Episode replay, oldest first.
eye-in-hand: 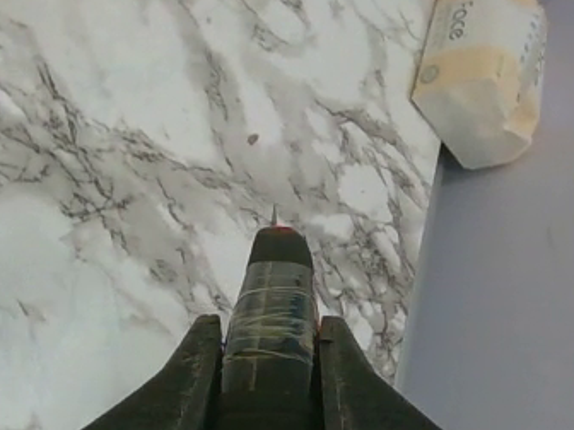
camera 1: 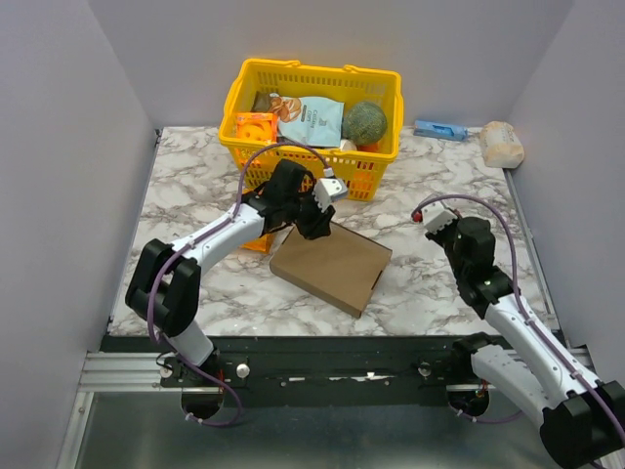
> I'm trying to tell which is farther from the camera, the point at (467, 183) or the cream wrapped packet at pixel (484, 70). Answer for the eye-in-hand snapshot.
The point at (467, 183).
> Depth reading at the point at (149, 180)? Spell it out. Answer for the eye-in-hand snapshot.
Thirty-four centimetres.
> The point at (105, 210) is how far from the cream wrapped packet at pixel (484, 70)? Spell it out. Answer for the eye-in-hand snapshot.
Thirty-one centimetres.
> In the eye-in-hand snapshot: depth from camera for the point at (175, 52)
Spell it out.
Thirty-seven centimetres.
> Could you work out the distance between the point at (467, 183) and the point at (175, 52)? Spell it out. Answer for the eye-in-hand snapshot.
Thirty-one centimetres.
